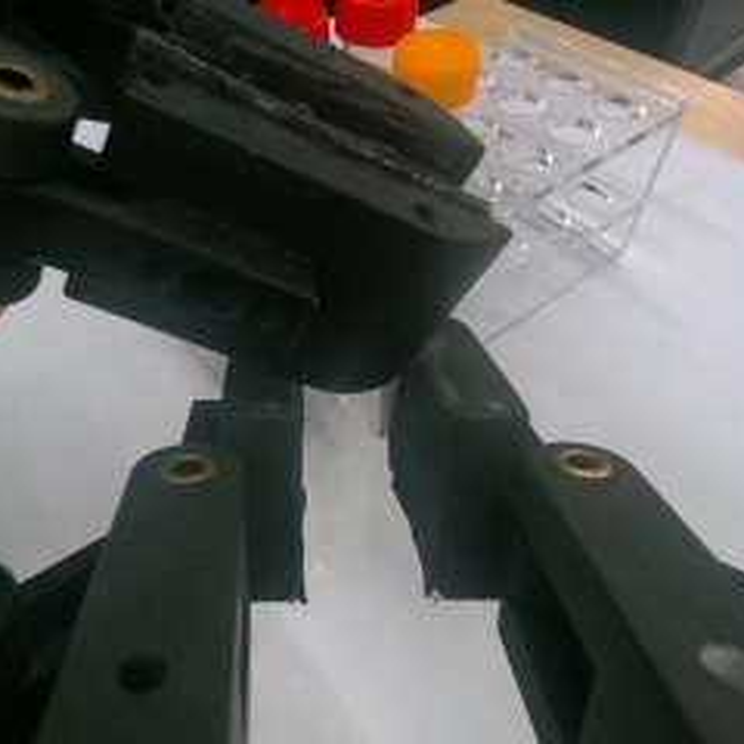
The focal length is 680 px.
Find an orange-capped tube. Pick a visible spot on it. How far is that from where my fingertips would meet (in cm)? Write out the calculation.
Where the fingertips would meet: at (350, 411), depth ~ 11.2 cm
Orange-capped tube: at (435, 54), depth ~ 15.8 cm
Ahead = object depth - fingertip depth = 15.8 - 11.2 = 4.6 cm
Right of the fingertips ~ 2.4 cm
Down from the fingertips ~ -8.1 cm
Straight-line distance = sqrt(ahead**2 + right**2 + down**2) = sqrt(4.6**2 + 2.4**2 + (-8.1)**2) = 9.6 cm
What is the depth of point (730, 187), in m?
0.315
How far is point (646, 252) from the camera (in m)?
0.289
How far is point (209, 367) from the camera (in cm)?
25.7
